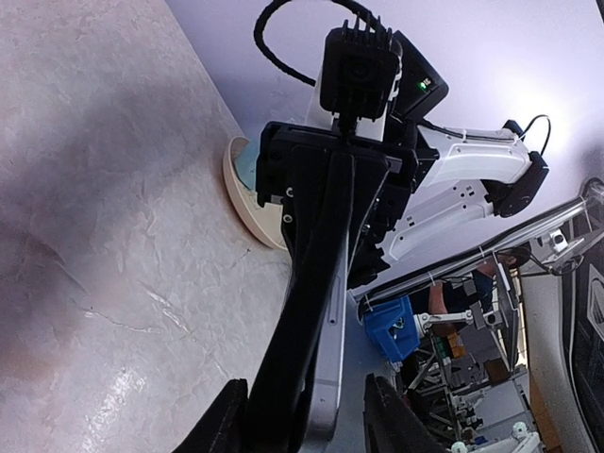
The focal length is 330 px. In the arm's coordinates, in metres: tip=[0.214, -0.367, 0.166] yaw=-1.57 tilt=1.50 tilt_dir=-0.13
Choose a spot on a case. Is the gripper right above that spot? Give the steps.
Case: at (307, 283)
Going straight down, the gripper lands at: (72, 426)
Offset right in the picture ≈ -0.021 m (as if seen from straight overhead; perspective puts the point's pixel right of the landing spot)
Offset up in the picture ≈ 0.023 m
Picture right, in the arm's axes = (cos(yaw), sin(yaw)) = (cos(-1.57), sin(-1.57)) = (0.001, -1.000)
Picture up, in the arm's axes = (-sin(yaw), cos(yaw)) = (1.000, 0.001)
Move = offset right × picture right + offset up × picture up = -0.021 × (0.001, -1.000) + 0.023 × (1.000, 0.001) = (0.023, 0.021) m
Goal = tip + move = (0.214, -0.367) + (0.023, 0.021) = (0.237, -0.346) m
Distance to move = √(0.023² + 0.021²) = 0.031 m
Lined up (within 0.02 m)? 0.031 ≥ 0.02, so no
